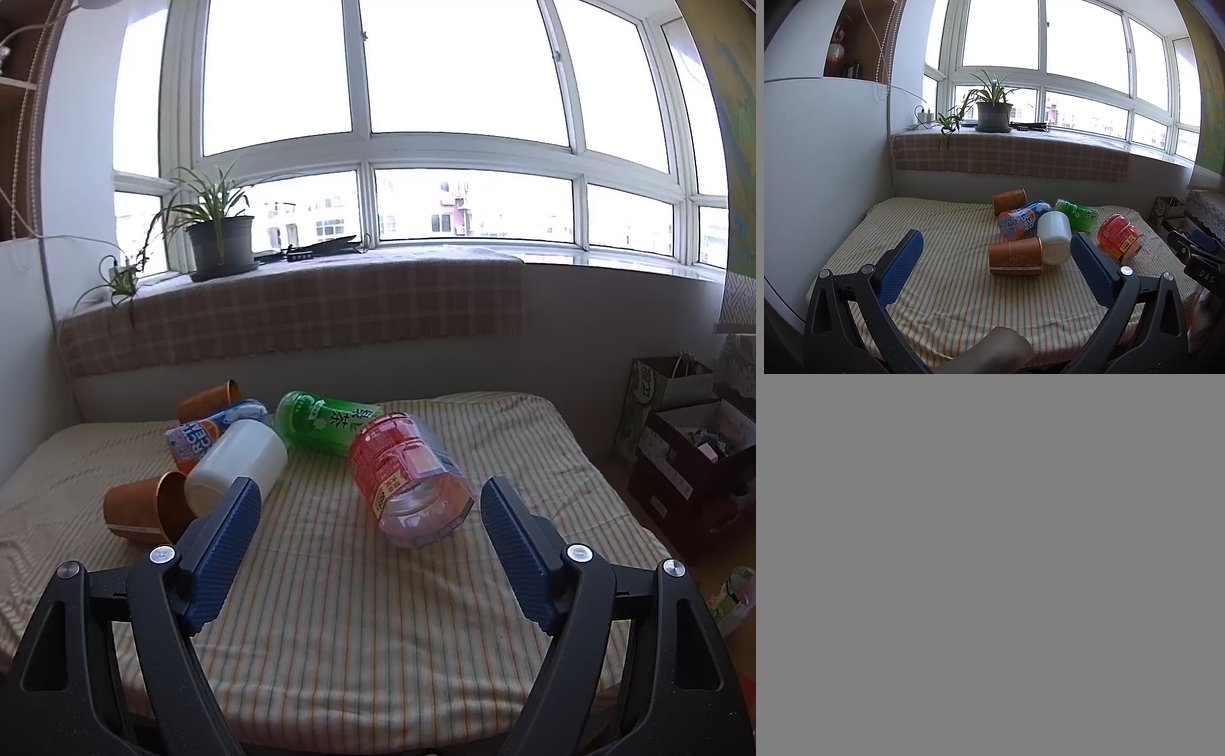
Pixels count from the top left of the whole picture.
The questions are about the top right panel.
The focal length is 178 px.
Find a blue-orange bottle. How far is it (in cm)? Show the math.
Location: (1020, 220)
Edge pixels: (1021, 206), (1030, 231)
Span in the image = √((1030 - 1021)² + (231 - 206)²) = 27 px
True span ≈ 5.6 cm
Depth = focal length × true span / span in the image = 178 × 5.6 / 27 = 36.9 cm
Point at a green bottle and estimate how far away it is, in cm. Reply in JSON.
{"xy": [1078, 214], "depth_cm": 39.3}
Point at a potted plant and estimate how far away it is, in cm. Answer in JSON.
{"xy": [993, 115], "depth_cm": 62.7}
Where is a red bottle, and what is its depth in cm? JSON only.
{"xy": [1119, 237], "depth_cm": 27.9}
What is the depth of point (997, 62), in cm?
111.4
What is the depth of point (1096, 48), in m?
1.006
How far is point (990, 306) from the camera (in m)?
0.217
